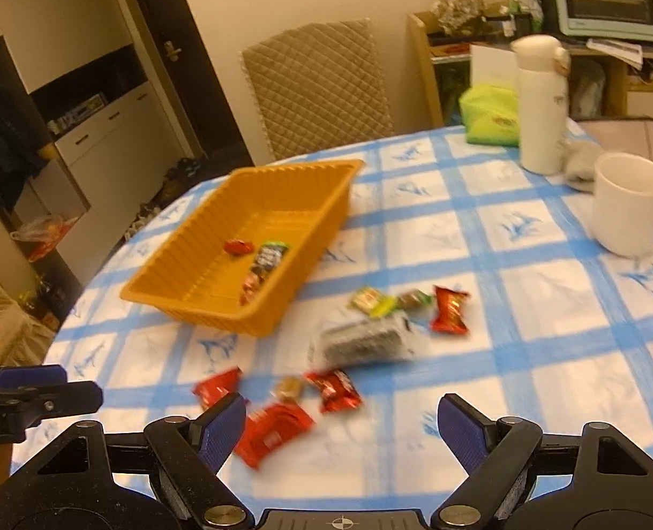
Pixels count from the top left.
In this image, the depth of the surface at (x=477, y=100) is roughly 55 cm.
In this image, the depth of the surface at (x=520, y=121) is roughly 47 cm.
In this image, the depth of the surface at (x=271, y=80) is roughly 119 cm.
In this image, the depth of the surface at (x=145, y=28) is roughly 259 cm.
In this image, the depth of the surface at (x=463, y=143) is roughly 60 cm.
